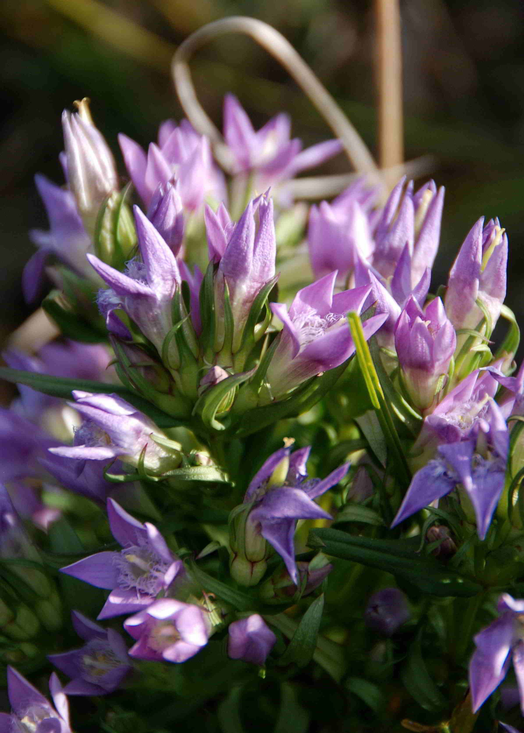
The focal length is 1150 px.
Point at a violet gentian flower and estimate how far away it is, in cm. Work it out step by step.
Location: (245, 266)
Edge pixels: (219, 350), (264, 196)
Size in the image = √((264 - 219)² + (350 - 196)²) = 160 px
True size ≈ 2.4 cm
Distance from the camera = focal length × true size / size in the image = 1150 × 2.4 / 160 = 17.2 cm
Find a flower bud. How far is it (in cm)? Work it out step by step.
Location: (88, 163)
Edge pixels: (78, 103), (92, 230)
Size in the image = √((92 - 78)² + (230 - 103)²) = 128 px
True size ≈ 2.2 cm
Distance from the camera = focal length × true size / size in the image = 1150 × 2.2 / 128 = 19.8 cm
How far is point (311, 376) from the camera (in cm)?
17.0
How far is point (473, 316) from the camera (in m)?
0.177
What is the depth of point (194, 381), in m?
0.172
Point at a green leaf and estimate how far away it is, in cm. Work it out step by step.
Location: (394, 561)
Edge pixels: (310, 531), (481, 590)
Size in the image = √((481 - 310)² + (590 - 531)²) = 181 px
True size ≈ 2.6 cm
Distance from the camera = focal length × true size / size in the image = 1150 × 2.6 / 181 = 16.5 cm
